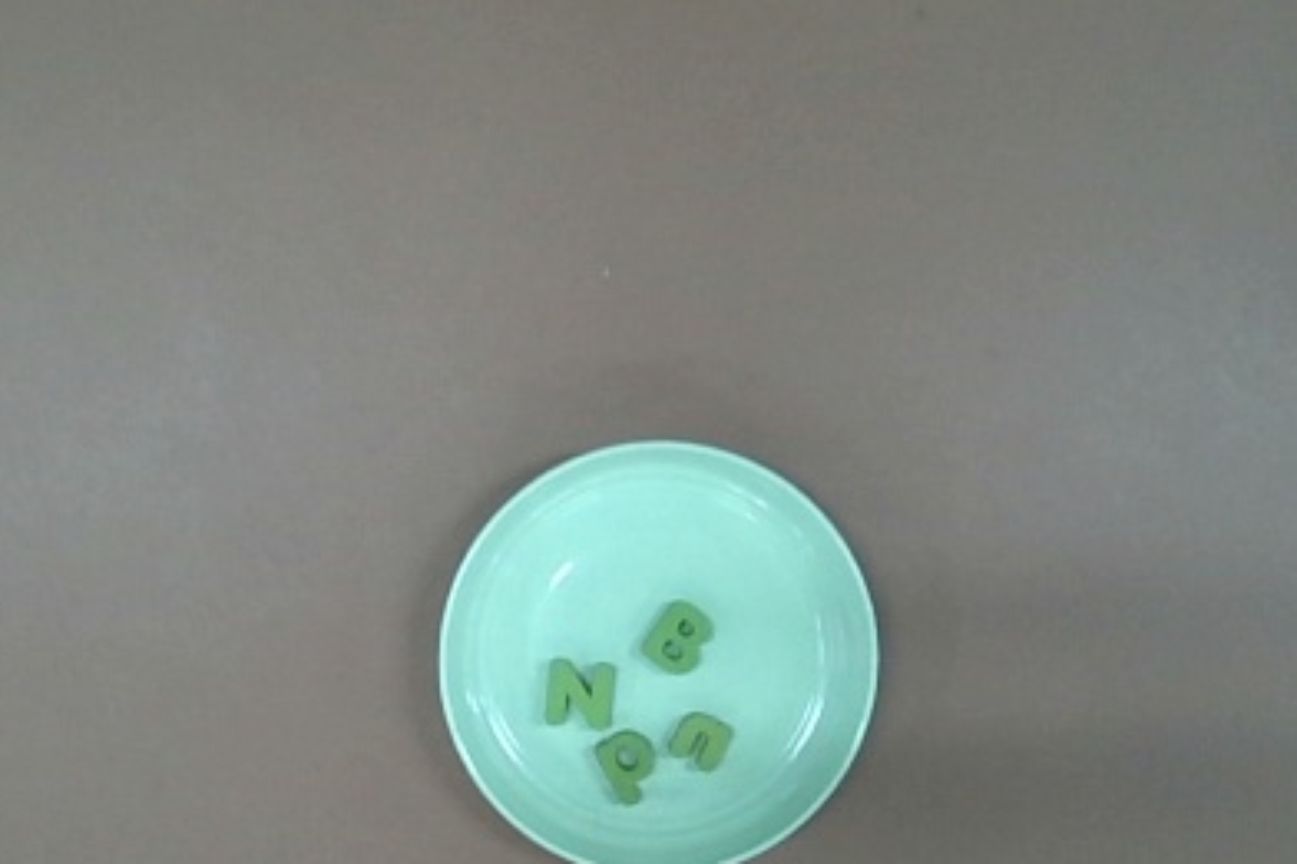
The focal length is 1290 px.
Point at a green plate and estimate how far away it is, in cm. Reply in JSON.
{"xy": [633, 528], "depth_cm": 60.0}
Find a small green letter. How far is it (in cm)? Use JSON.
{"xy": [676, 643], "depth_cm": 59.8}
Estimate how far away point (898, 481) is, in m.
0.606
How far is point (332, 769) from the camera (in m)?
0.611
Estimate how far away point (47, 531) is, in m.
0.600
